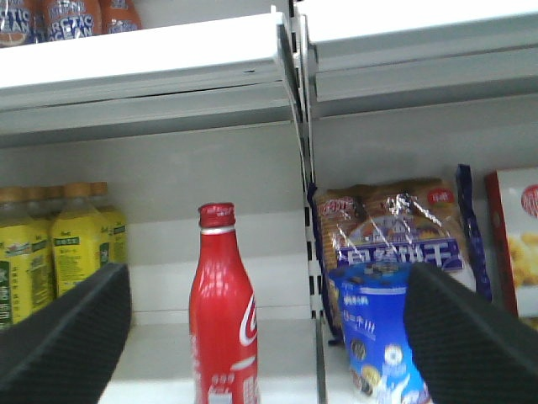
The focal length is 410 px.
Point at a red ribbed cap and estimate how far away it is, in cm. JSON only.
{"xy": [215, 215], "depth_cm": 31.8}
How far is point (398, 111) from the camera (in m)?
0.576
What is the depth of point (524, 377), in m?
0.067
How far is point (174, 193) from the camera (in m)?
0.624
